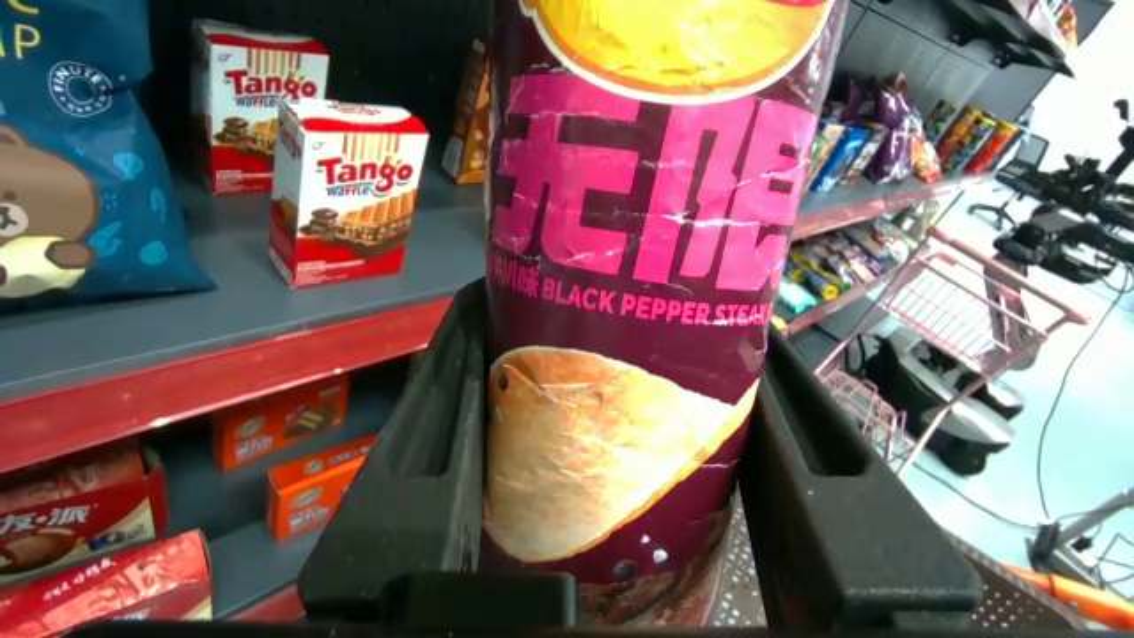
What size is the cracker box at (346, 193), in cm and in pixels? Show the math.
Physical span ~ 14.3 cm
Edges: (339, 281), (355, 105)
Span in the image = sqrt((355 - 339)**2 + (281 - 105)**2) = 177 px
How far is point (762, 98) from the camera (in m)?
0.075
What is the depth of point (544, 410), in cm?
9.0
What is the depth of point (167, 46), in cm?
49.5
